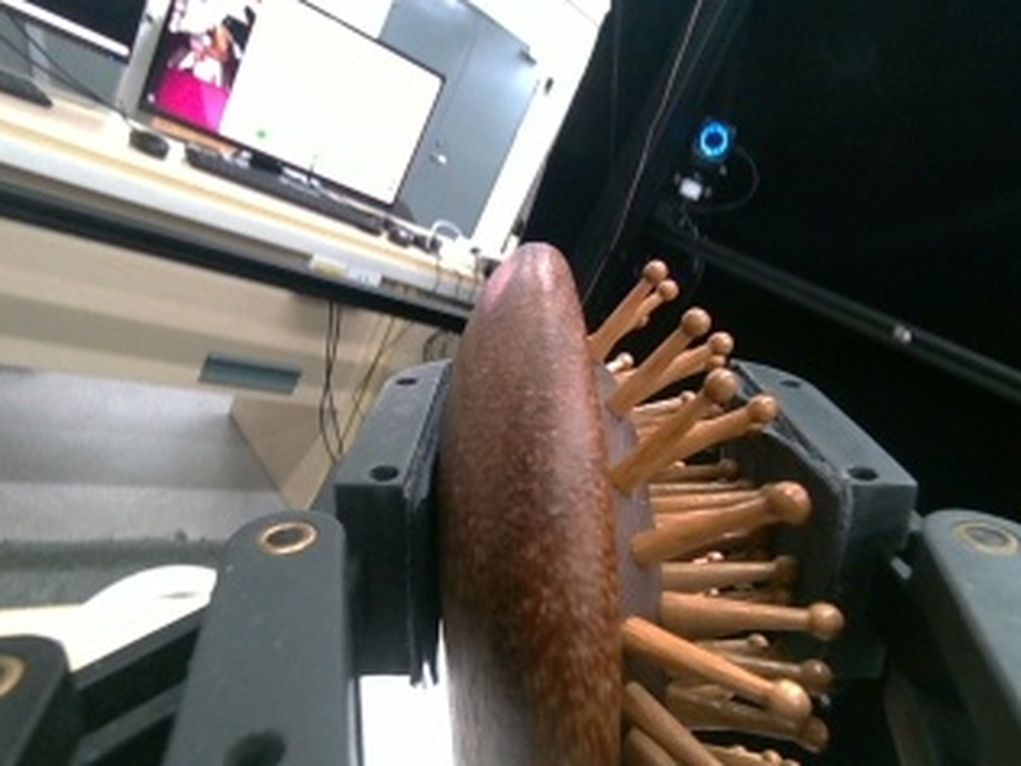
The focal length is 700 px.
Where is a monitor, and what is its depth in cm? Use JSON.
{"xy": [269, 79], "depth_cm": 155.9}
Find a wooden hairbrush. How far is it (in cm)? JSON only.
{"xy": [550, 583], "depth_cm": 6.8}
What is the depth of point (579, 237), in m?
1.468
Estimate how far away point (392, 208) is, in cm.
182.7
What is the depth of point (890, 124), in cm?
123.1
